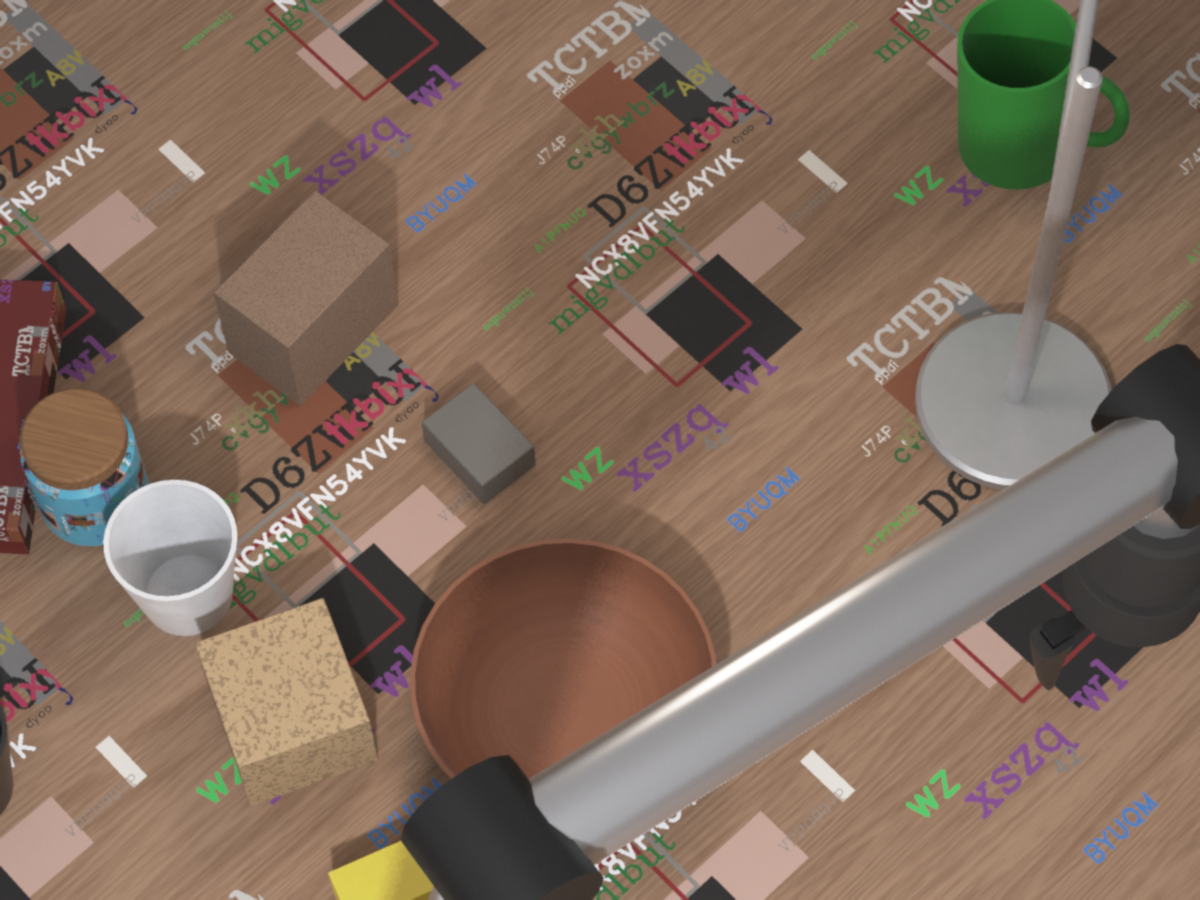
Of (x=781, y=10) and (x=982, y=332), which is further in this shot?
(x=781, y=10)

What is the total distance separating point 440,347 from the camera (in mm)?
2086

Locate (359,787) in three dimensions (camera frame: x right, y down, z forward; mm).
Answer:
(-150, 211, 1946)

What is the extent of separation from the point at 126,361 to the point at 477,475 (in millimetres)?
260

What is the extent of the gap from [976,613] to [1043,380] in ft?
1.878

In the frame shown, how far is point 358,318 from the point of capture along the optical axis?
2.058 metres

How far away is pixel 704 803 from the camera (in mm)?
1939

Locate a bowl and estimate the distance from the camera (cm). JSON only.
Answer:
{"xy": [550, 652], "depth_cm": 198.1}

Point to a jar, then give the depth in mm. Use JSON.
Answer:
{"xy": [79, 462], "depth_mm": 1943}

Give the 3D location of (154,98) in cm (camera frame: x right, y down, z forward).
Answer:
(-31.2, -24.6, 217.7)

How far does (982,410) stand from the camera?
6.708 feet

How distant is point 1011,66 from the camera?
6.702 ft

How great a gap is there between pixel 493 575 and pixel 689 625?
12.8 cm

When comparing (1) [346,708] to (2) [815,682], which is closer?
(2) [815,682]

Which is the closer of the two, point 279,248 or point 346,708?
point 346,708

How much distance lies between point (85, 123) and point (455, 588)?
46.9 cm

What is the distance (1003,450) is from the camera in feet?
6.665

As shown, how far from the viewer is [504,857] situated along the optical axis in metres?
1.386

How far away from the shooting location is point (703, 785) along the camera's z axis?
1442 millimetres
